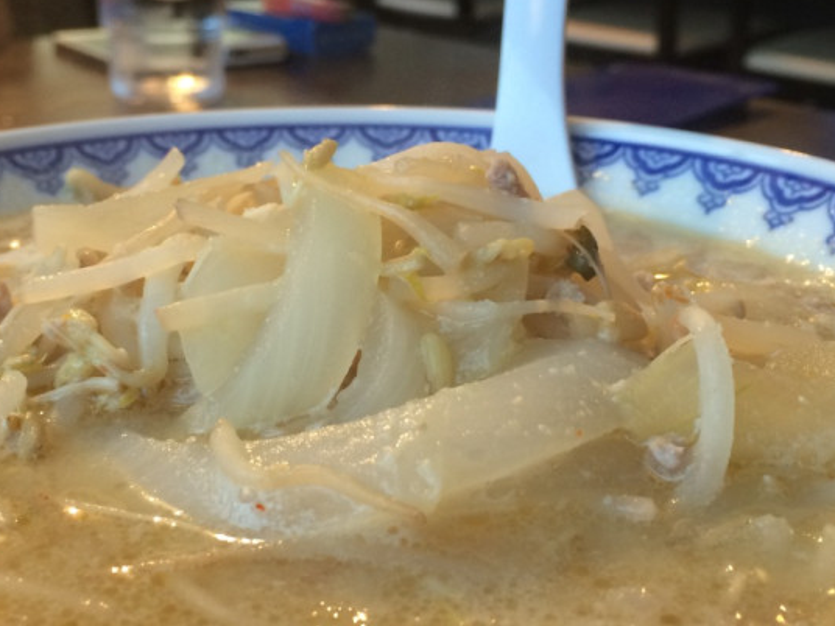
From the lens, the drinking glass at pixel (162, 0) is about 55.1 centimeters away.
In camera coordinates, the cabbage piece at pixel (396, 447) has a depth of 21.5 centimeters.
Checking the spoon handle at pixel (544, 2) against the sliced onion at pixel (304, 320), the farther from the camera turns out to be the spoon handle.
Pixel (426, 441) lies at roughly 21.5 centimeters from the camera.
The depth of pixel (502, 315) is 23.6 centimeters.
The depth at pixel (676, 530) is 21.3 centimeters.
The estimated distance from the sliced onion at pixel (304, 320) to the spoon handle at pixel (544, 2) is 16.6 centimeters.
The image puts pixel (296, 318) at a depth of 23.3 centimeters.
